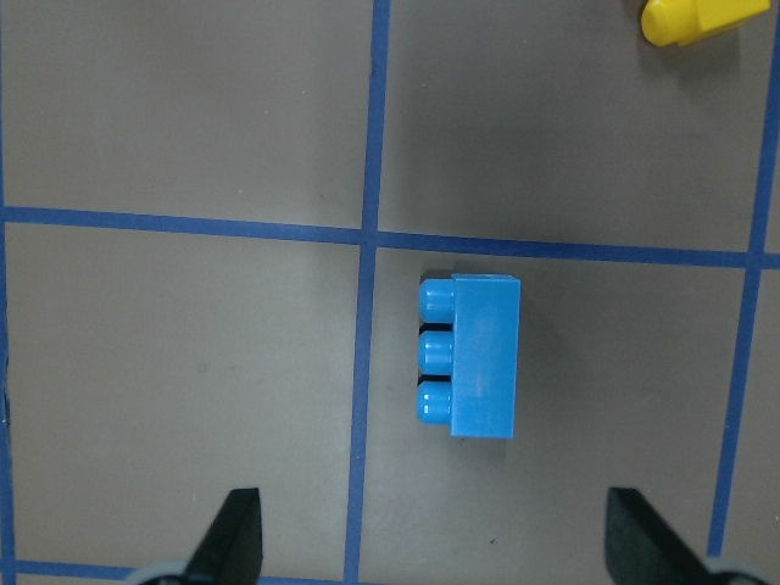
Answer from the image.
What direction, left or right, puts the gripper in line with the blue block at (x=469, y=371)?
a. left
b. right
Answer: b
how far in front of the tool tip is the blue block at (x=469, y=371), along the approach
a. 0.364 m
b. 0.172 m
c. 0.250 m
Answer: b
